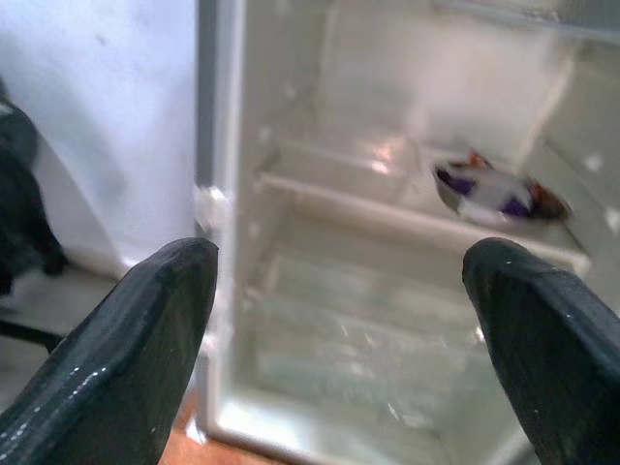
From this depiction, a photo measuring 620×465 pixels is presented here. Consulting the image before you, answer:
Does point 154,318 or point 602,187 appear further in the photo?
point 602,187

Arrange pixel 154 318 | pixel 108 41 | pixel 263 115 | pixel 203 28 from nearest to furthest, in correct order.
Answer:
pixel 154 318
pixel 203 28
pixel 263 115
pixel 108 41

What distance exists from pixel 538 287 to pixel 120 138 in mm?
960

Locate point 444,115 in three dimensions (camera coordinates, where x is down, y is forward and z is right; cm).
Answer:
(-17.7, 61.3, 21.2)

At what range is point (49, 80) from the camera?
85.4 cm

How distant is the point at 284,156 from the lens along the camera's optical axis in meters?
0.470

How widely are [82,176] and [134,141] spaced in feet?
0.658

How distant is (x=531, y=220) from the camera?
397 mm

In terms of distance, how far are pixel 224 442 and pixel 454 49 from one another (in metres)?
0.683

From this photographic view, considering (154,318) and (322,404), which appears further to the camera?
(322,404)

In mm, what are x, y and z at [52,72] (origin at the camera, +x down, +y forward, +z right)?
(-336, 842, -548)

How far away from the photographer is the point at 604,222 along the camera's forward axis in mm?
423

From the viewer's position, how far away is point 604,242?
41.3 cm

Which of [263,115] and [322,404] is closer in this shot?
[263,115]

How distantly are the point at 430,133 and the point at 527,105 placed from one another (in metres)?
0.142

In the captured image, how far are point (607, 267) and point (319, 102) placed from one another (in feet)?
1.477

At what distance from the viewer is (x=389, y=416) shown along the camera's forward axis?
0.629 meters

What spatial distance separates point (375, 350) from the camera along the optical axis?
21.69 inches

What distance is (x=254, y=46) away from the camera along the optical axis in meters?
0.327

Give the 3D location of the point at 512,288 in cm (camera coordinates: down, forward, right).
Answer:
(1.2, 7.8, 4.1)

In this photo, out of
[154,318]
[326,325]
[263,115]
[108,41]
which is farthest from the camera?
[108,41]

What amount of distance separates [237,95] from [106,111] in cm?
67.5

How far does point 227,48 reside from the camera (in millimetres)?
292
